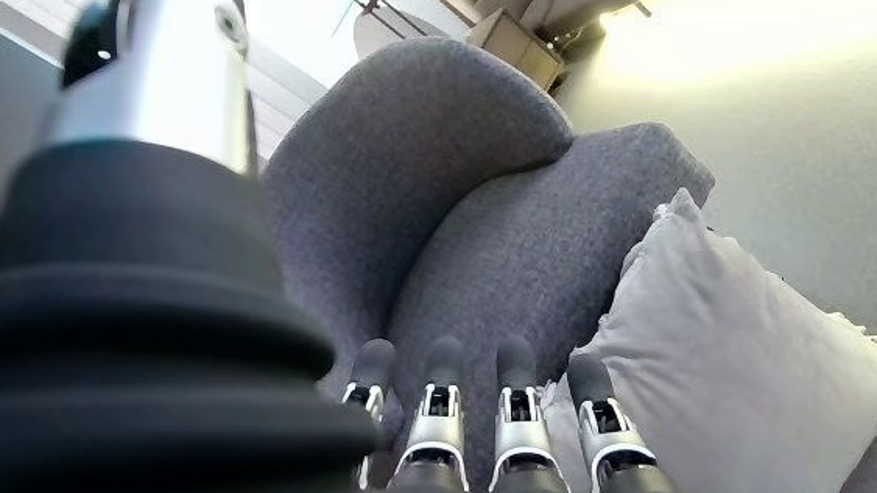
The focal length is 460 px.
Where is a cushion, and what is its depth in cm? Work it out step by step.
Pixel: (759, 397)
Opposite edges: (604, 315), (842, 484)
Size in the image = sqrt((842 - 604)**2 + (484 - 315)**2) = 292 px
Real size ~ 34.4 cm
Distance = focal length * real size / size in the image = 460 * 34.4 / 292 = 54.2 cm
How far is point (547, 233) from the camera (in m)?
0.628
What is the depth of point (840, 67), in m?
0.792
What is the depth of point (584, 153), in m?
0.664
